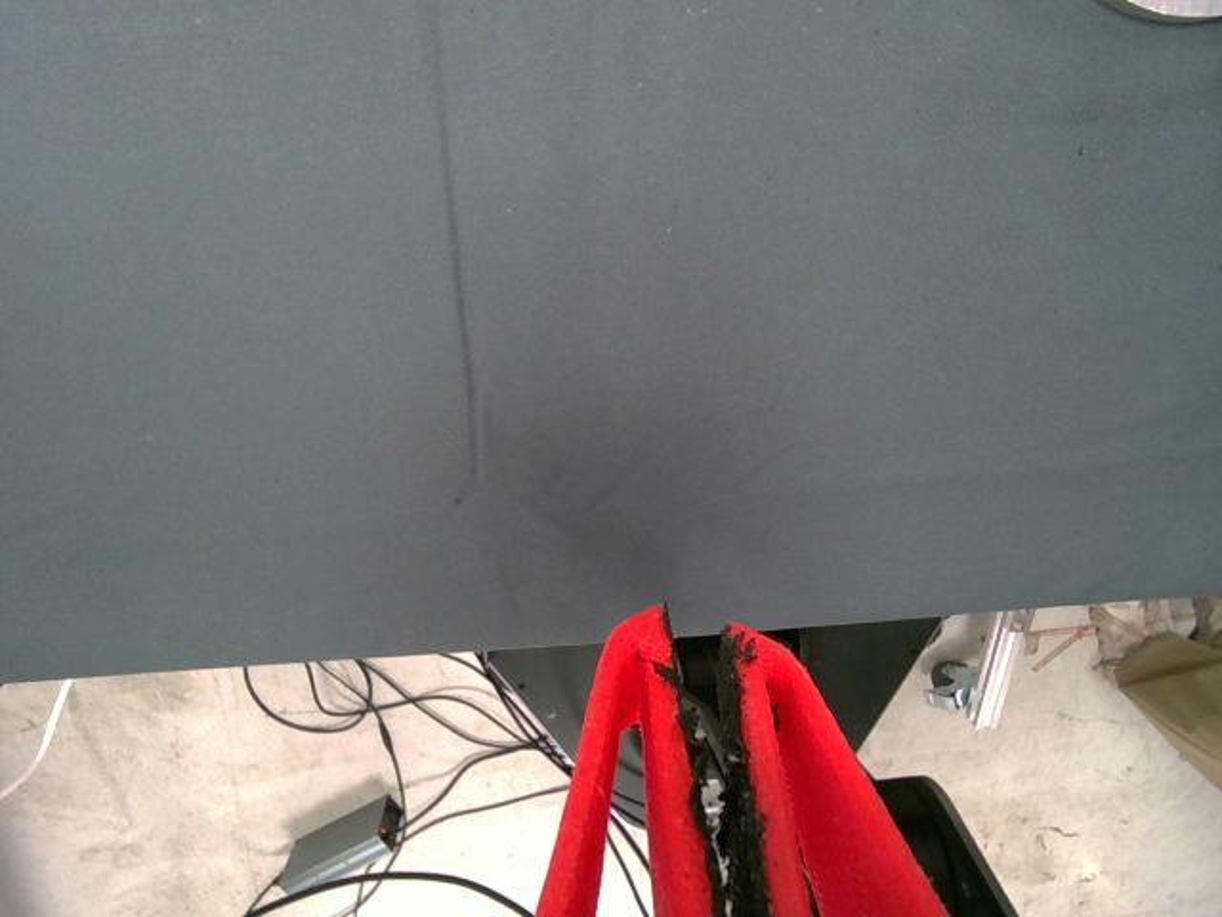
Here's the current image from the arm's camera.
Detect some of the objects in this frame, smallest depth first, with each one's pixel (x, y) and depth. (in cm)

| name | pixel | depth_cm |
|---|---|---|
| grey power adapter | [367, 833] | 135.4 |
| brown bag | [1175, 681] | 144.7 |

